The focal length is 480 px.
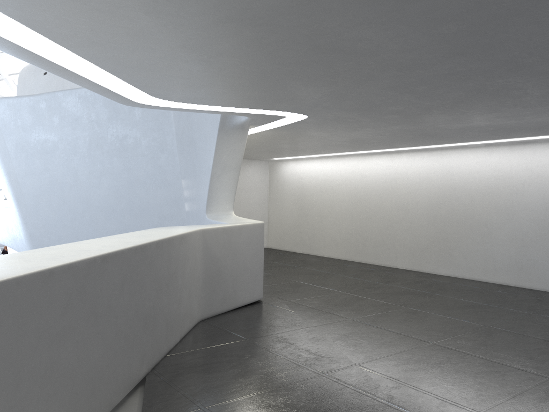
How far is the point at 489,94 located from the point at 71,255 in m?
6.23

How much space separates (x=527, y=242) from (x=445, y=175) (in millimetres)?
3027

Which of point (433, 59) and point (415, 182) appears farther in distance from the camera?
point (415, 182)

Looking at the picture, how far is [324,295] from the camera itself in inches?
434

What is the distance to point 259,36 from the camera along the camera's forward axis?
4631mm

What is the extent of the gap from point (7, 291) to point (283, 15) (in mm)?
3062

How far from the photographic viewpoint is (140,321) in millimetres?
5749

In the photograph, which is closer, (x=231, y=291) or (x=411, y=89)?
(x=411, y=89)

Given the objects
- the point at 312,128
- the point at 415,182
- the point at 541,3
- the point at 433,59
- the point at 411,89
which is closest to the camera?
the point at 541,3

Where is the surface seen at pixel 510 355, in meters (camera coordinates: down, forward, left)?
(2.21, 7.04, -3.50)

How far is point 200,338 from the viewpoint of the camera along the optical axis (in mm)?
7538

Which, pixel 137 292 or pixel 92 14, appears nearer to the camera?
pixel 92 14

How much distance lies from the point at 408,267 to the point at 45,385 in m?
13.2

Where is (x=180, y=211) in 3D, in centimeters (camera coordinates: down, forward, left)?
(15, 1415, 278)

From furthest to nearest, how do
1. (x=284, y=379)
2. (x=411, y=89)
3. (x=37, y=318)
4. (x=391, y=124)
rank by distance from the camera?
(x=391, y=124) > (x=411, y=89) > (x=284, y=379) > (x=37, y=318)

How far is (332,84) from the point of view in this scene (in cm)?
676

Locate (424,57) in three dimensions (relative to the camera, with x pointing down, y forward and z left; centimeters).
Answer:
(-171, 549, -173)

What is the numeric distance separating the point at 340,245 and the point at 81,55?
1374 centimetres

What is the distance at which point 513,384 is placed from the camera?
591 cm

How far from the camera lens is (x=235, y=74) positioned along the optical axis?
603 centimetres

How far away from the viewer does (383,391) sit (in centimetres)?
561

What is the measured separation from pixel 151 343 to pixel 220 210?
6296 millimetres

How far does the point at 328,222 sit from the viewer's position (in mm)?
18201
